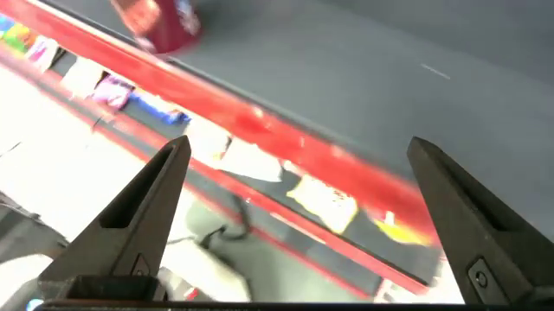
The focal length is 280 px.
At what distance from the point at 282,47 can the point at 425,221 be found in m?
0.20

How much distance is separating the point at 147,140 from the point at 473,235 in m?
0.77

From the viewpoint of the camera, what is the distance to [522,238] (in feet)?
0.24

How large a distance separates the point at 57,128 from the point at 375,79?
60.12 inches

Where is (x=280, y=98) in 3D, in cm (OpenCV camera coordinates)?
(0.4, -4.9, 24.8)

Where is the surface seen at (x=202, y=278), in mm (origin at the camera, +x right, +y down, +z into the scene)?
(-239, 399, 925)

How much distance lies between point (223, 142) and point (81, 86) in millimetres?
460

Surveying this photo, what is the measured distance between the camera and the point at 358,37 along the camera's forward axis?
0.27m

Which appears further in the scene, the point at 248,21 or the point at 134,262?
the point at 248,21

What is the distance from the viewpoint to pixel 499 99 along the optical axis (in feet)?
0.78

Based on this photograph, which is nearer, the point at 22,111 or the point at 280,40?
the point at 280,40

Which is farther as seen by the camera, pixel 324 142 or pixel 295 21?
pixel 295 21

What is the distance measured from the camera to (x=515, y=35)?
26.4 cm

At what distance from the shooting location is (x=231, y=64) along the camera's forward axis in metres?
0.27

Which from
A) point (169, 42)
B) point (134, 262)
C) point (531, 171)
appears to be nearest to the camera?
point (134, 262)

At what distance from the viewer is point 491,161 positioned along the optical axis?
0.21 m

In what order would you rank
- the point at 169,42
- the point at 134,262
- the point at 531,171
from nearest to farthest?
the point at 134,262
the point at 531,171
the point at 169,42

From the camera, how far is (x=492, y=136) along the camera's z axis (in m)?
0.22

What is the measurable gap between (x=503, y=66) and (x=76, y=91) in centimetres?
93.6

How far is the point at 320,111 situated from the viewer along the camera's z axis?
0.787ft

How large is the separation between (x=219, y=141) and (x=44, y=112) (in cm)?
119.2

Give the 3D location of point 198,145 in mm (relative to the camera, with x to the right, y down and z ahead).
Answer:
(-185, -25, 687)

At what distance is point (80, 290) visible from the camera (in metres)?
0.06
